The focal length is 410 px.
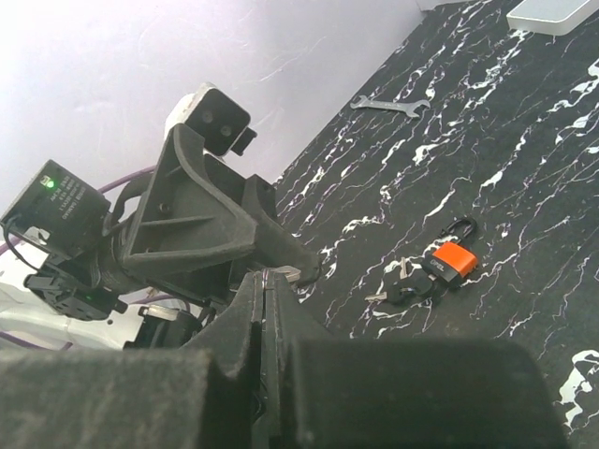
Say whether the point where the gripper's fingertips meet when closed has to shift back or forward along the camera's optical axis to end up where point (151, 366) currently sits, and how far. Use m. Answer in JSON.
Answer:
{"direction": "back", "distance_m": 0.116}

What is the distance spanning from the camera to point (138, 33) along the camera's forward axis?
63.9 centimetres

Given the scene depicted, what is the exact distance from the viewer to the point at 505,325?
396 millimetres

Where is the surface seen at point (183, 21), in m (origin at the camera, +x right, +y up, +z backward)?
(-0.195, 0.341, -0.669)

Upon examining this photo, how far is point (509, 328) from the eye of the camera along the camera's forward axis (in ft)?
1.286

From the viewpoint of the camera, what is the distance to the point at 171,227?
0.222 m

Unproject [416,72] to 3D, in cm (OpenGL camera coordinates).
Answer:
(20.7, 27.3, -74.4)

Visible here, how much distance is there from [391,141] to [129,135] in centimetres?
44.2

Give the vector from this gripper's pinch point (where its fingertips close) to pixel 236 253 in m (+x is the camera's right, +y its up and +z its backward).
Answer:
(-0.017, 0.007, -0.036)

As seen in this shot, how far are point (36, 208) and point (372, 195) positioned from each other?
1.478ft

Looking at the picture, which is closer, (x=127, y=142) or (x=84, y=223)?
(x=84, y=223)

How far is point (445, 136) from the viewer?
0.600 m

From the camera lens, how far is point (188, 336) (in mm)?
482

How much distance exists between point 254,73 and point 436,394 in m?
0.792

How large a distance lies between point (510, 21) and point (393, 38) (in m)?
0.270

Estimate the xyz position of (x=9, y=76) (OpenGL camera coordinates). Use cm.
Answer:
(-43.0, 22.1, -57.1)

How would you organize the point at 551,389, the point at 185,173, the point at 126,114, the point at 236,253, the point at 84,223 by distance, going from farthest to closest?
1. the point at 126,114
2. the point at 551,389
3. the point at 84,223
4. the point at 185,173
5. the point at 236,253

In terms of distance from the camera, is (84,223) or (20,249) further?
(20,249)

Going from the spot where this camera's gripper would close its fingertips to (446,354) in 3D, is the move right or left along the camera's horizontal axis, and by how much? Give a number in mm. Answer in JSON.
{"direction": "right", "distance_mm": 24}

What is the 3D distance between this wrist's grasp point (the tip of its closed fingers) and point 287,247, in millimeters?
56

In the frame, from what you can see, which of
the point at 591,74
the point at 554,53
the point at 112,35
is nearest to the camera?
the point at 591,74

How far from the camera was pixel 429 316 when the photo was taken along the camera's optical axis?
44.5 centimetres

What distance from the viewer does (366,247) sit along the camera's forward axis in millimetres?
556

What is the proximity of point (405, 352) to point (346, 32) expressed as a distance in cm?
89.3

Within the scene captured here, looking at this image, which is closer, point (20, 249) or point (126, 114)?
point (20, 249)

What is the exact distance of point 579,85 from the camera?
0.521 metres

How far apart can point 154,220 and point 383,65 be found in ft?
2.410
